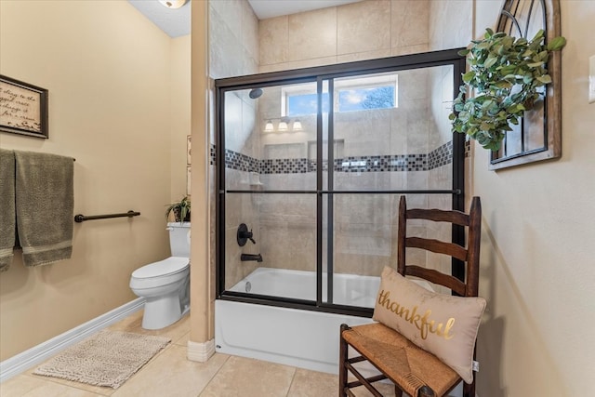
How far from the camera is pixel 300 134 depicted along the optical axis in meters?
2.39

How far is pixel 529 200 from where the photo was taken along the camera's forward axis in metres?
0.93

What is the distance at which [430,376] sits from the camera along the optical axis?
0.97 m

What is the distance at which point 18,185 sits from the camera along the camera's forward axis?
5.20 ft

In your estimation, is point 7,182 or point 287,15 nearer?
point 7,182

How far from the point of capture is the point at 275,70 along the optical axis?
262 centimetres

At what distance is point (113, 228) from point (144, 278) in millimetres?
626

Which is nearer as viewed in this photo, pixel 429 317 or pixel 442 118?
pixel 429 317

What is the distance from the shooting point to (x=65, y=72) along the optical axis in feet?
6.22

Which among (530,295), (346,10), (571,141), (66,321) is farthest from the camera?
(346,10)

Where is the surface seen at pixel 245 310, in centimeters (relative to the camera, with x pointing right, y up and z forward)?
(-35, -77, 178)

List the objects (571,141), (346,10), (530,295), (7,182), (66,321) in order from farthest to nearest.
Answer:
(346,10) > (66,321) > (7,182) > (530,295) > (571,141)

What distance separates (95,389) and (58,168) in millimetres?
1423

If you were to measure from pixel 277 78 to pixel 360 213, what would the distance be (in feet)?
4.25

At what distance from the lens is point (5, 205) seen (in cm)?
153

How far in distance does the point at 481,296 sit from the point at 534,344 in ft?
1.51

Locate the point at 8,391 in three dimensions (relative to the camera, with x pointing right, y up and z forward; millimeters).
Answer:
(-1625, -1088, 1460)

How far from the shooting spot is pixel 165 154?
282 centimetres

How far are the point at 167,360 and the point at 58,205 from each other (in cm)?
131

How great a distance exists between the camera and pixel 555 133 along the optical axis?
0.78 meters

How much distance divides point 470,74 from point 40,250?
255 centimetres

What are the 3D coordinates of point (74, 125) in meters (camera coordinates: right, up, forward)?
(-1.69, 0.55, 1.96)

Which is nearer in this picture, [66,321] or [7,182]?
[7,182]
